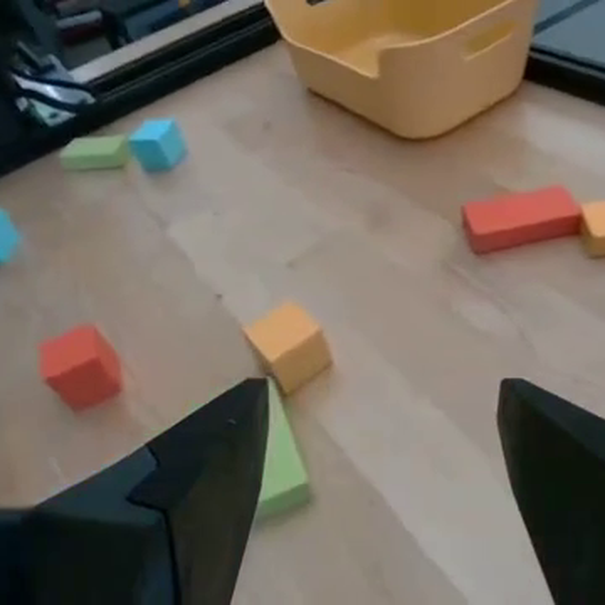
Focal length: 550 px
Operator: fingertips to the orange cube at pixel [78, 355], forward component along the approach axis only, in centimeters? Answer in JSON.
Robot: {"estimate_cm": 16.1}
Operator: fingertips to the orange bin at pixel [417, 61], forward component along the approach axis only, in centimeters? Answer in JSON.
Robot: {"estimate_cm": 28.2}
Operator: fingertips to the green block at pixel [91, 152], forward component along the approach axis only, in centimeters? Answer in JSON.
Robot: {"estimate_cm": 38.8}
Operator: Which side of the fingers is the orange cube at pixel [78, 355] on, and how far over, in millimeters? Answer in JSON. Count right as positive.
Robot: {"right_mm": -143}
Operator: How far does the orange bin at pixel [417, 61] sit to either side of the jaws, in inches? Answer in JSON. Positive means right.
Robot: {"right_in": 1.7}
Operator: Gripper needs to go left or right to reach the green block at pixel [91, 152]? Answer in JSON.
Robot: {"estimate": "left"}
